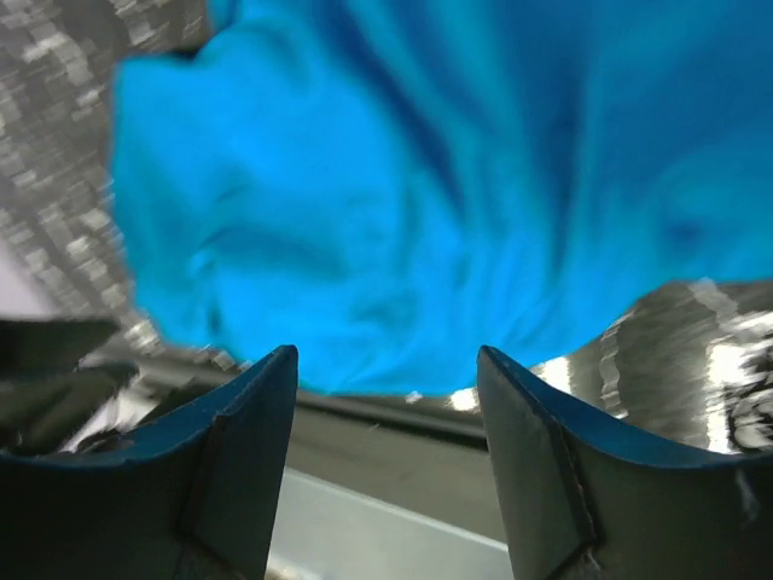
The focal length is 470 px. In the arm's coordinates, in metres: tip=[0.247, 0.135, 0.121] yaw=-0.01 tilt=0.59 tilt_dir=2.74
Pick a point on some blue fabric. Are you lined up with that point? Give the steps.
Blue fabric: at (509, 208)
Spot straight below the gripper: (494, 230)
Offset right in the image ≈ 0.005 m
Offset up in the image ≈ 0.011 m
Image right, in the arm's axes = (cos(yaw), sin(yaw)) = (cos(-0.01), sin(-0.01)) = (1.000, -0.010)
Image up, in the arm's axes = (-sin(yaw), cos(yaw)) = (0.010, 1.000)
Move = offset right · image right + offset up · image up = 0.005 · (1.000, -0.010) + 0.011 · (0.010, 1.000) = (0.005, 0.011) m
Target = tip + move = (0.247, 0.135) + (0.005, 0.011) = (0.252, 0.146) m
Distance to move = √(0.005² + 0.011²) = 0.012 m
Lined up (within 0.02 m)? 0.012 < 0.02, so yes
